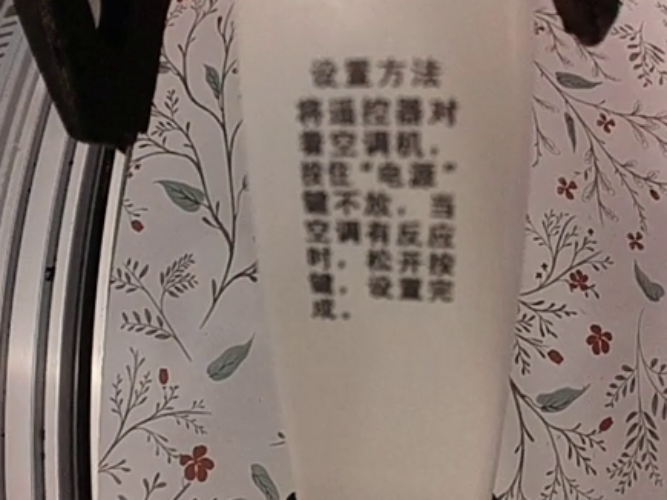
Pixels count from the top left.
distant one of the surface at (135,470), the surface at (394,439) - the surface at (135,470)
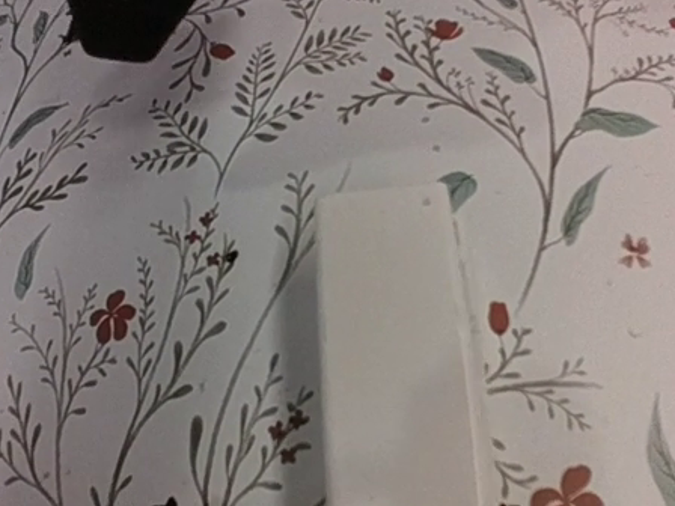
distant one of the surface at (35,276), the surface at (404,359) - the surface at (35,276)
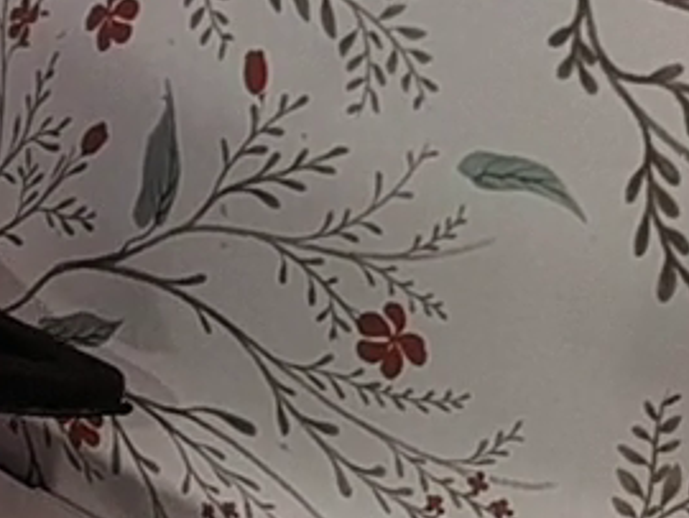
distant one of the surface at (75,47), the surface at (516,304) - the surface at (75,47)
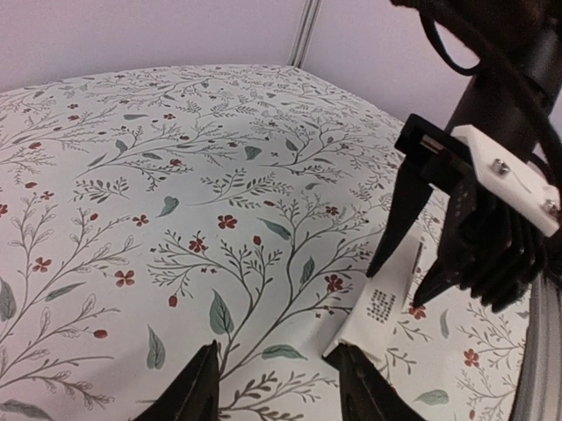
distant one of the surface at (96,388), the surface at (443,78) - the surface at (443,78)
